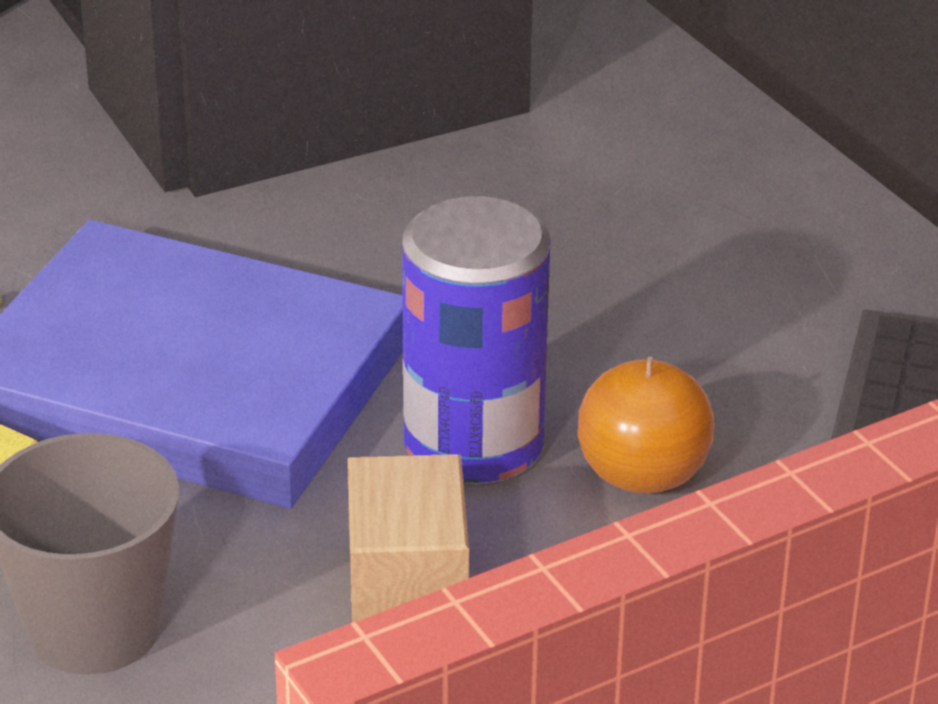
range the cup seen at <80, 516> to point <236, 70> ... 0.33 m.
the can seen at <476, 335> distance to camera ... 1.16 m.
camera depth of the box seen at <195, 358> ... 1.25 m.
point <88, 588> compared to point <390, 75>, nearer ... Point <88, 588>.
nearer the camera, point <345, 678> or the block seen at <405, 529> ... Point <345, 678>.
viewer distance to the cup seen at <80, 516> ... 1.14 m.
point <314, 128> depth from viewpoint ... 1.42 m.
